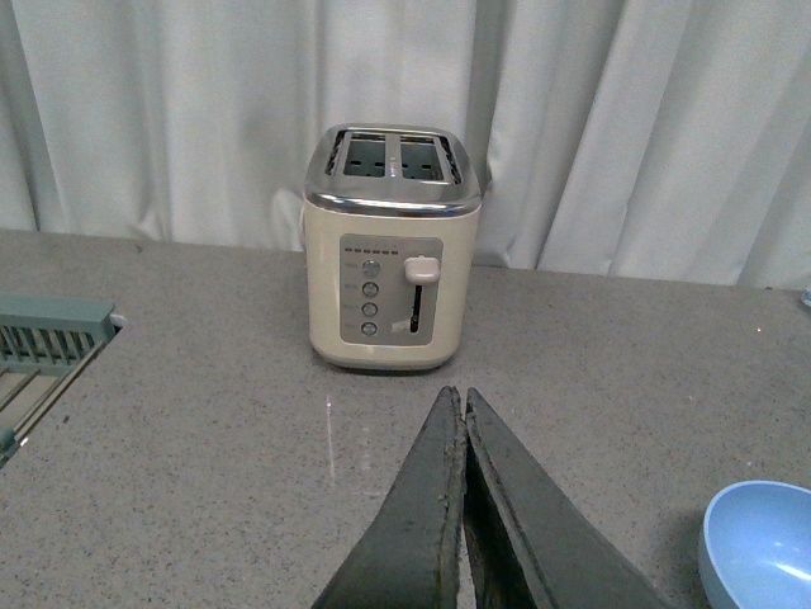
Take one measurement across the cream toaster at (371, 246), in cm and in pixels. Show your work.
Physical size ≈ 14.3 cm
Edges: (304, 241), (471, 254)
Apparent size = sqrt((471 - 304)^2 + (254 - 241)^2) = 168 px
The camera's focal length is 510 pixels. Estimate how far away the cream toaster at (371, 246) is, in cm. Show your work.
Distance = focal length * physical size / apparent size = 510 * 14.3 / 168 = 43.4 cm
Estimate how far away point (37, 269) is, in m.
0.642
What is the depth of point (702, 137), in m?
0.600
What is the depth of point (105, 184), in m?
0.672
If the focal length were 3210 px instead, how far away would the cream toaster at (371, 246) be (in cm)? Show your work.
Distance = focal length * physical size / apparent size = 3210 * 14.3 / 168 = 273.2 cm
